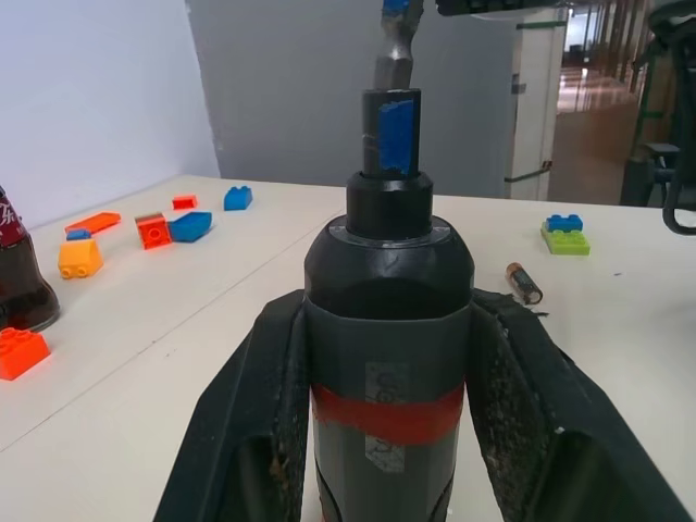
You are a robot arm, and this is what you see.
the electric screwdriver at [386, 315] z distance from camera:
7.3 cm
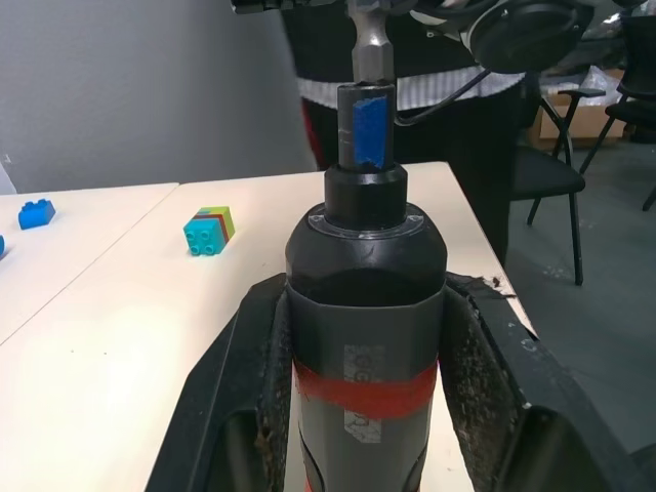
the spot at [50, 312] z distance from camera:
35.5 cm
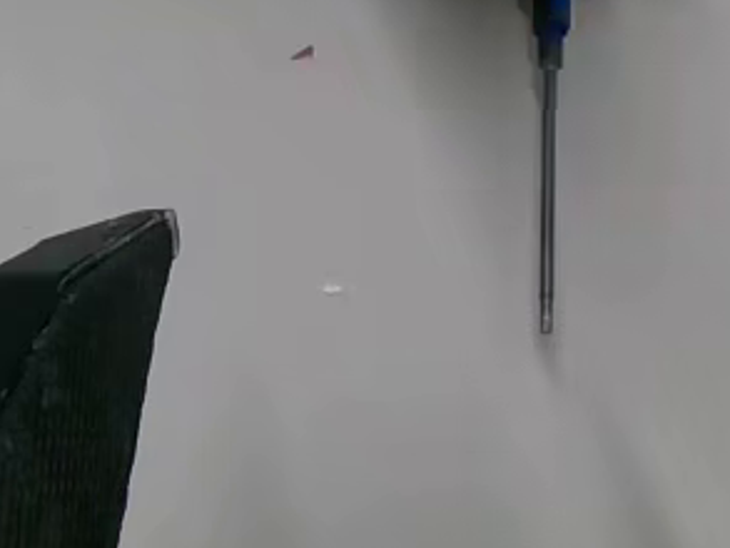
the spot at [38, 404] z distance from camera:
7.0 cm
